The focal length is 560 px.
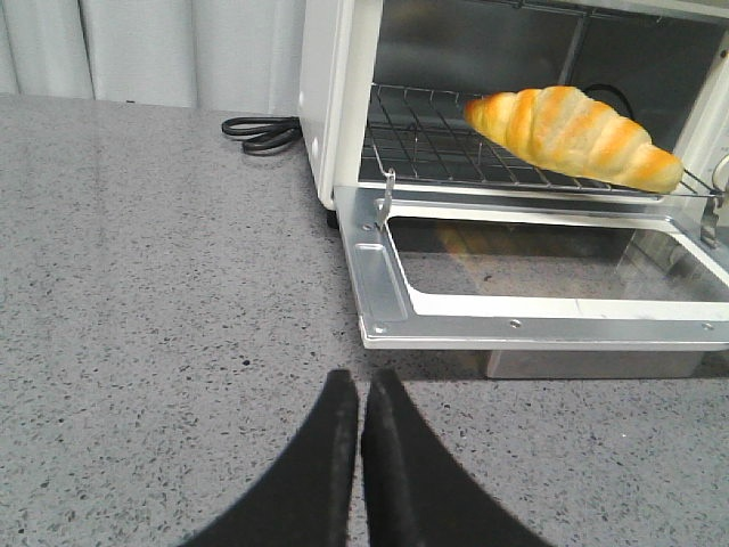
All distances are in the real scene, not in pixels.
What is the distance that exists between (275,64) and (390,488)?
605 millimetres

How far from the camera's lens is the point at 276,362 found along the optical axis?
0.985 ft

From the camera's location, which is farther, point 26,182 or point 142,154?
point 142,154

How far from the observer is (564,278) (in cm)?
41.0

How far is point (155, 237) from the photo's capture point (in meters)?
0.393

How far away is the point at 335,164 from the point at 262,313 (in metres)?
0.120

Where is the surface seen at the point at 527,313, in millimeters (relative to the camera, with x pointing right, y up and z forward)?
(90, -36, 310)

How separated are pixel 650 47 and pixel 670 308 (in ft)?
0.875

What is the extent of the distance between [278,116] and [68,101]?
0.220 metres

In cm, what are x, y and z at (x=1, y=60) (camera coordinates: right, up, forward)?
(-37.4, 19.2, 57.7)

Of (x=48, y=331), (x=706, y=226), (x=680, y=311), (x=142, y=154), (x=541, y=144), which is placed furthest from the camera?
(x=142, y=154)

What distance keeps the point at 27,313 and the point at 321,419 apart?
285mm

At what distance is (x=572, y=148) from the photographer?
14.70 inches

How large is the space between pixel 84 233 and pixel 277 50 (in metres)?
0.324

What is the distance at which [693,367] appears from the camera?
331mm

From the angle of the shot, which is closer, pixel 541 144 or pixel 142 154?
pixel 541 144

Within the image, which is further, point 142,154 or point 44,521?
point 142,154

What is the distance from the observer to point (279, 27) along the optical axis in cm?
60.5

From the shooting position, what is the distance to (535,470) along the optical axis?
0.862ft

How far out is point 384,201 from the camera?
361 millimetres

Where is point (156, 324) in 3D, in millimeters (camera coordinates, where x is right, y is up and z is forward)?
(-117, -43, 315)

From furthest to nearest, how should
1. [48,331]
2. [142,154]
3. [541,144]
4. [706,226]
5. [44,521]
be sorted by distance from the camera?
1. [142,154]
2. [706,226]
3. [541,144]
4. [48,331]
5. [44,521]

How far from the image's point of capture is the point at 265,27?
60.4cm
